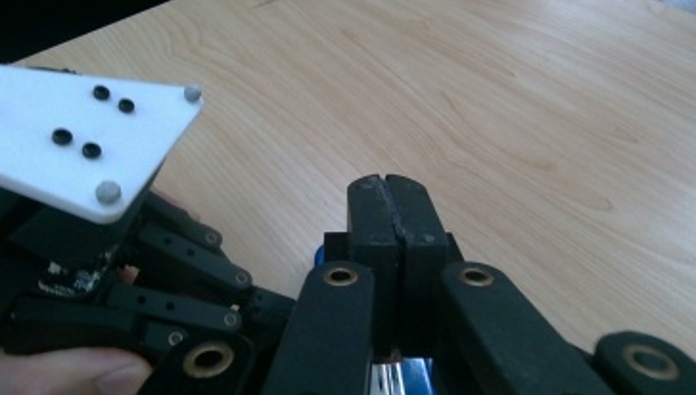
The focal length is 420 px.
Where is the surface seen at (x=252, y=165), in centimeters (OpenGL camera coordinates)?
(-6.4, 2.1, -28.1)

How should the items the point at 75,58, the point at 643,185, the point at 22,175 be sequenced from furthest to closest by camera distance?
the point at 75,58 > the point at 643,185 > the point at 22,175

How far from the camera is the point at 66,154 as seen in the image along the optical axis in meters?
0.105

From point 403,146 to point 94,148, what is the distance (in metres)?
0.207

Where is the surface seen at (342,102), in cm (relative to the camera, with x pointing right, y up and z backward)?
(-0.4, 7.2, -31.4)

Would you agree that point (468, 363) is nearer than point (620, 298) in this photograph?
Yes

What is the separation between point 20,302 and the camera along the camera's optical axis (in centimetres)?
12.8

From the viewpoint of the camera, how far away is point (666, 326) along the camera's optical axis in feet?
0.678

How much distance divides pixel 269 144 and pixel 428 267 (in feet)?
0.756

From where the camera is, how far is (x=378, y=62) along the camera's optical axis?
0.341 metres

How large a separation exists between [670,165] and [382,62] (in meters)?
0.215

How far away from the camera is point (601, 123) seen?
29.0cm

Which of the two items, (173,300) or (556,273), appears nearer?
(173,300)

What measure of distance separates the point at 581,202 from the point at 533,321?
8.84 inches

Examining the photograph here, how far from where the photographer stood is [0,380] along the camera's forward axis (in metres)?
0.137

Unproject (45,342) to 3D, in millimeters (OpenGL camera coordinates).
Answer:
(-98, -47, -136)

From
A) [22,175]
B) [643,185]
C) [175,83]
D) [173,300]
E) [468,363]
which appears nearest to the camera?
[468,363]

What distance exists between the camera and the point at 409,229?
8.1 centimetres

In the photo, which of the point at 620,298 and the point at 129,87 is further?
the point at 620,298

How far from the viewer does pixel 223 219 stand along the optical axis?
256mm

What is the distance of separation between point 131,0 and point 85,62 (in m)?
0.227

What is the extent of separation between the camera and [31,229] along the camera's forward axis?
11.8cm

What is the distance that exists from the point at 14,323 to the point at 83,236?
36 mm
